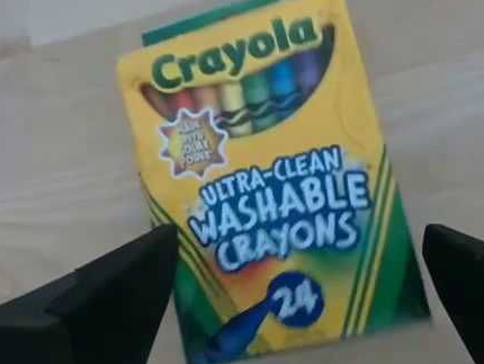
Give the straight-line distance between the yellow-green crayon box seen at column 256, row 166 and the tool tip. approx 0.03 metres
